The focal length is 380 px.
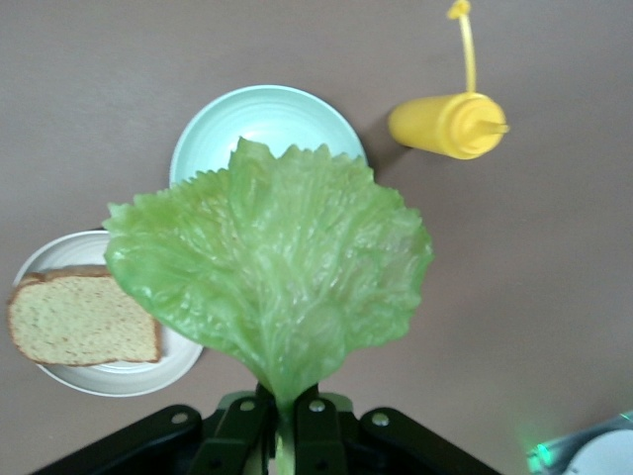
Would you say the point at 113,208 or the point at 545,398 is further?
the point at 545,398

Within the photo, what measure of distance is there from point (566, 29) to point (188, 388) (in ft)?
1.943

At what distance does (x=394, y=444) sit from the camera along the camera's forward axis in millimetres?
100

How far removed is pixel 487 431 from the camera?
553 mm

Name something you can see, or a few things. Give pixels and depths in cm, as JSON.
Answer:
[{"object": "beige plate", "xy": [118, 376], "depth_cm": 43.8}, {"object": "mint-green plate", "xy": [267, 114], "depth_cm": 38.4}, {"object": "lettuce leaf", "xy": [272, 267], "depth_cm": 12.6}]

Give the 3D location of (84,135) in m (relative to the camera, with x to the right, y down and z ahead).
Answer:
(-0.234, -0.104, 0.378)

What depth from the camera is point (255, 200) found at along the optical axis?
127 mm

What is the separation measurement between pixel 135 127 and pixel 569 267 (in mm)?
536

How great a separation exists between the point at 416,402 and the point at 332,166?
47.9cm

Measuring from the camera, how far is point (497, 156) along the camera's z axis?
0.432 metres

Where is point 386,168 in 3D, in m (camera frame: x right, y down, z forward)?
(0.074, -0.078, 0.422)

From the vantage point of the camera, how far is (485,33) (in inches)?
15.40

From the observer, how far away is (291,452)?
12.0 cm

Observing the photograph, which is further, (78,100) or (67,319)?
(67,319)

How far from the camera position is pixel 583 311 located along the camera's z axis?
0.508 m

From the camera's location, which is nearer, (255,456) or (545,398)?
(255,456)

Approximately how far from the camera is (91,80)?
365 millimetres

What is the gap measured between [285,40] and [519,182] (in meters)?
0.305
